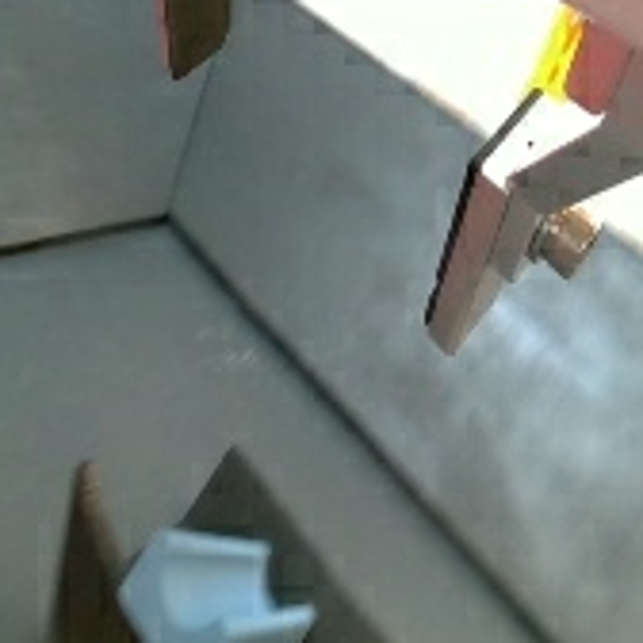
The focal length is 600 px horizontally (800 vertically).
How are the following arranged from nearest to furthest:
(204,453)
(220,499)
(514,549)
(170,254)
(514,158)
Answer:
(514,158) → (220,499) → (204,453) → (514,549) → (170,254)

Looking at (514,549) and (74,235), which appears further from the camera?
(74,235)

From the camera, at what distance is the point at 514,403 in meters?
0.410

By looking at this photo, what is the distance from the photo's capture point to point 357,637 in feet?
0.923

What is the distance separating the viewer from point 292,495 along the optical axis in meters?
0.367

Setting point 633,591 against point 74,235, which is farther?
point 74,235

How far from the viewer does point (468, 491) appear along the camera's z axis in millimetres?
398

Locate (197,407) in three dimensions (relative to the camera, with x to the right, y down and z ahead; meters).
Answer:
(-0.080, 0.041, 0.383)

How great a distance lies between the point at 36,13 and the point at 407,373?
1.099ft

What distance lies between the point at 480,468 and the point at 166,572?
250 millimetres

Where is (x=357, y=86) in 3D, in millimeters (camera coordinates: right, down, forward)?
(31, -152, 513)

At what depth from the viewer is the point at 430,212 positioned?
1.524 ft

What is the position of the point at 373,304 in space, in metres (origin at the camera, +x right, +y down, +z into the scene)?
(0.037, -0.010, 0.449)

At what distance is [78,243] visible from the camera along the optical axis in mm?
443

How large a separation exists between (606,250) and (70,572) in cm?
37.8

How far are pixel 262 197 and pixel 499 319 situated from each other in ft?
0.656

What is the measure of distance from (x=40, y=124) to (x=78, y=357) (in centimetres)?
14.5

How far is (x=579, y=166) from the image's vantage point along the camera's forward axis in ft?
0.328

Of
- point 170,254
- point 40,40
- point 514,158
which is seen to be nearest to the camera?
point 514,158

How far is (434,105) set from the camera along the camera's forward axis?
49.6cm

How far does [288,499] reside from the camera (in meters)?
0.365

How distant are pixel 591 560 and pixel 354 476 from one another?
145 mm
